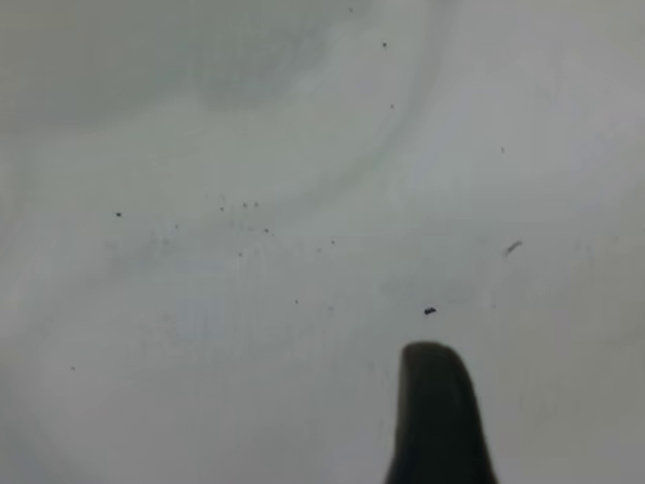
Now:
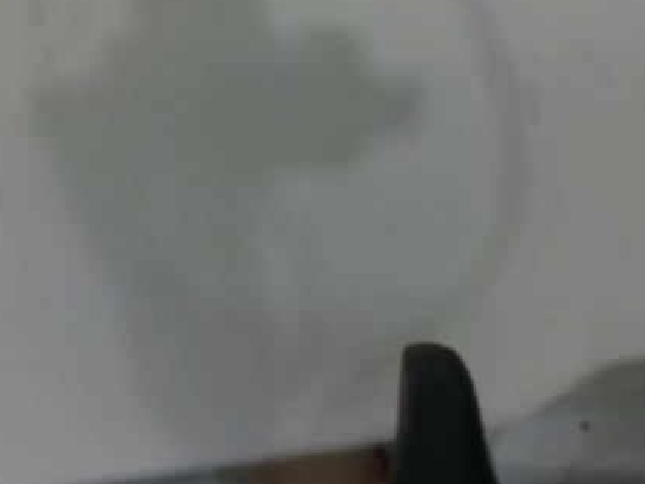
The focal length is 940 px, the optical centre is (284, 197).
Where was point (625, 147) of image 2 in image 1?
[531, 343]
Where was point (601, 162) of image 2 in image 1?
[502, 365]
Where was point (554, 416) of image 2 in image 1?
out of view
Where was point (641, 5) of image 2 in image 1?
[555, 183]
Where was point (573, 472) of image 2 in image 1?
out of view
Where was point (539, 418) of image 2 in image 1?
out of view
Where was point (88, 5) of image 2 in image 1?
out of view
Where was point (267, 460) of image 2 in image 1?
out of view
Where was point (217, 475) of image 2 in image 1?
out of view
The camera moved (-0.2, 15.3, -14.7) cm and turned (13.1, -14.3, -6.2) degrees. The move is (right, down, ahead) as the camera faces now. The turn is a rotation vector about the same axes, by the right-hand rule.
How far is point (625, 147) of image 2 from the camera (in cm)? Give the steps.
Match in image 1: (531, 343)
Lens distortion: small
With the camera's turn undone = (531, 343) rotated by (-13.1, 14.3, 6.2) degrees = (802, 652)
Shift in y = 652 - 147 = 505 px
Pixels from centre = 652 - 197 = 455 px
Depth = (focal length * move down - pixels from centre * move ahead) / shift = (940 * 15.3 - 455 * (-14.7)) / 505 = (14382 - (-6688.5)) / 505 = 21070.5 / 505 = 41.7 cm
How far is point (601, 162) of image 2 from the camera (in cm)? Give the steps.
Match in image 1: (502, 365)
Lens distortion: small
With the camera's turn undone = (502, 365) rotated by (-13.1, 14.3, 6.2) degrees = (763, 673)
Shift in y = 673 - 162 = 511 px
Pixels from centre = 673 - 197 = 476 px
Depth = (focal length * move down - pixels from centre * move ahead) / shift = (940 * 15.3 - 476 * (-14.7)) / 511 = (14382 - (-6997.2)) / 511 = 21379.2 / 511 = 41.8 cm
